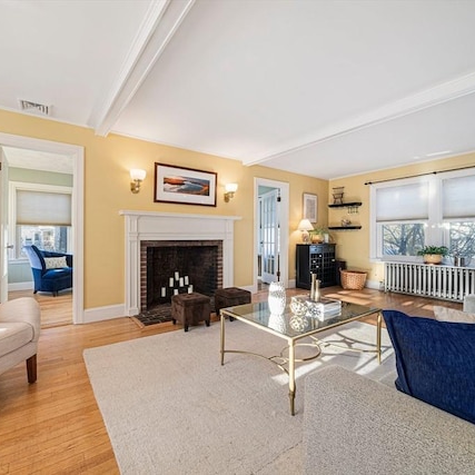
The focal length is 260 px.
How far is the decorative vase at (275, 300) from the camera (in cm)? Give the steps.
Opposite edges: (277, 281), (277, 314)
True span ≈ 31.3 cm
Span in the image = 314 - 281 = 33 px
Depth = focal length * true span / span in the image = 260 * 31.3 / 33 = 246.6 cm
